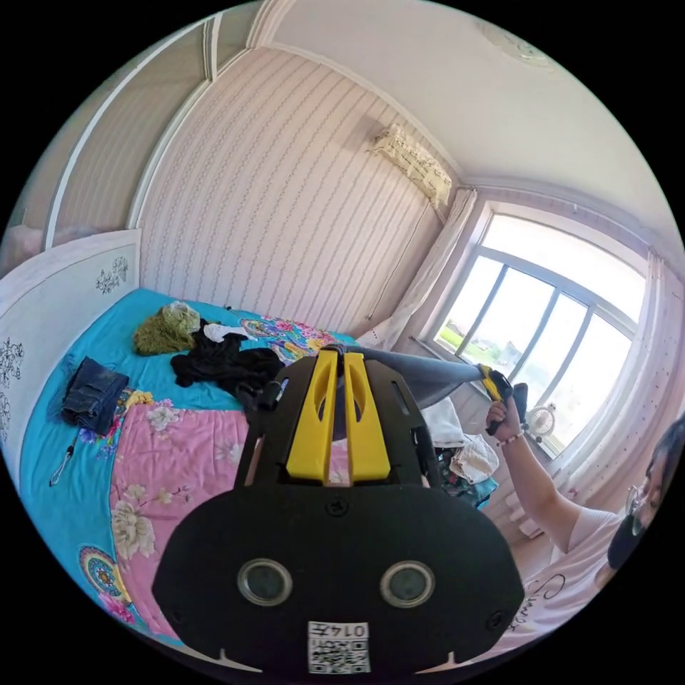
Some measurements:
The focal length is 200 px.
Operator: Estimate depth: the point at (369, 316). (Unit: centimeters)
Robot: 223.2cm.
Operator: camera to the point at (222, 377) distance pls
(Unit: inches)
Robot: 31.3in.
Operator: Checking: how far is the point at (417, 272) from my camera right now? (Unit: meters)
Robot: 2.173m.
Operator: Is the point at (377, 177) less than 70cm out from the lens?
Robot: No.
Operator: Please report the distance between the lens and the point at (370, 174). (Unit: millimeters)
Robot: 1386mm.
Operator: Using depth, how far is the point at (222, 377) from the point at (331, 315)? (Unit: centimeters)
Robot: 136.9cm.
